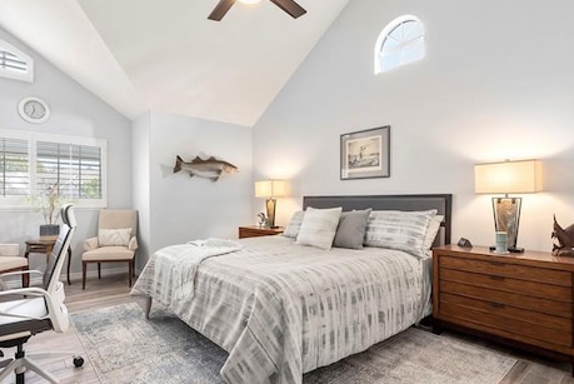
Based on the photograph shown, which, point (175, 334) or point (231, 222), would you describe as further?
point (231, 222)

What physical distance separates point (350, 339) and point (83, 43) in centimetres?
415

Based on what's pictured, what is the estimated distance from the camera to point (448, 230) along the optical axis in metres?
3.35

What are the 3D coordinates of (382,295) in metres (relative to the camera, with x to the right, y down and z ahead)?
(0.68, 0.76, 2.39)

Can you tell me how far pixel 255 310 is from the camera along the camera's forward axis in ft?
5.89

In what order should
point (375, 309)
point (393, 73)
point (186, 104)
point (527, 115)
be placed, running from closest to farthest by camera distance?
point (375, 309)
point (527, 115)
point (393, 73)
point (186, 104)

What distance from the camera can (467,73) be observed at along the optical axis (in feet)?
10.8

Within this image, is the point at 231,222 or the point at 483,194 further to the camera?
the point at 231,222

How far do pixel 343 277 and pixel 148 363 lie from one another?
1.50 m

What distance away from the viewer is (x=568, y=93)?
2762 millimetres

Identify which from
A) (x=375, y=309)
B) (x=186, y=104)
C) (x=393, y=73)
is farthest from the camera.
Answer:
(x=186, y=104)

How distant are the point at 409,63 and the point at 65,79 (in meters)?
4.58

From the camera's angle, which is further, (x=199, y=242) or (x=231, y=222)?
(x=231, y=222)

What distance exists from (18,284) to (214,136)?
3.38m

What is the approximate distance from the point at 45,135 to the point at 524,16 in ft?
18.2

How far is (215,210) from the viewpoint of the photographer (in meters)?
5.19

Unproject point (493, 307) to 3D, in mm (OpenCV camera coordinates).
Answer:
(1538, 876, 2546)

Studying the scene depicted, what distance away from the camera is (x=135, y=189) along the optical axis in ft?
16.3

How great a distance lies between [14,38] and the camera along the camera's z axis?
4.17 meters

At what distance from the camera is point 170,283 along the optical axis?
2.63 metres

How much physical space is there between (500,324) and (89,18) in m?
4.58

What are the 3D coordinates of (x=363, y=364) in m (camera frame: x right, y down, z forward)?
(0.53, 1.22, 2.27)

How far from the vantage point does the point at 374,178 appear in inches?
157
